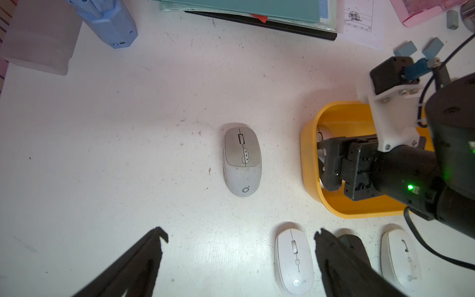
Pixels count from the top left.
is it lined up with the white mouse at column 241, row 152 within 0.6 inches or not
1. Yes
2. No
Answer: 2
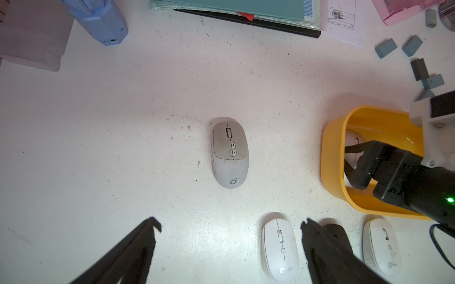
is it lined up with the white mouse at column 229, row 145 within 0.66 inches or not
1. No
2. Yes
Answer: 1
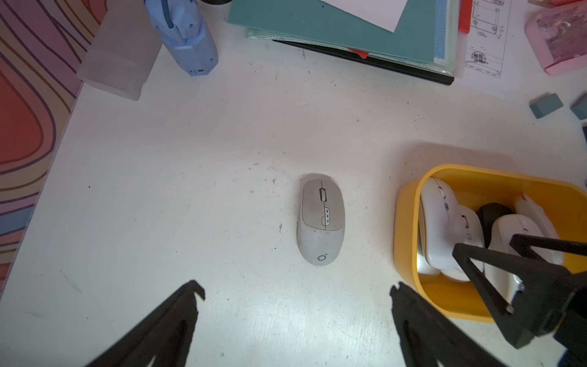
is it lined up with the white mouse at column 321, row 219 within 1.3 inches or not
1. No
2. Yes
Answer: 1
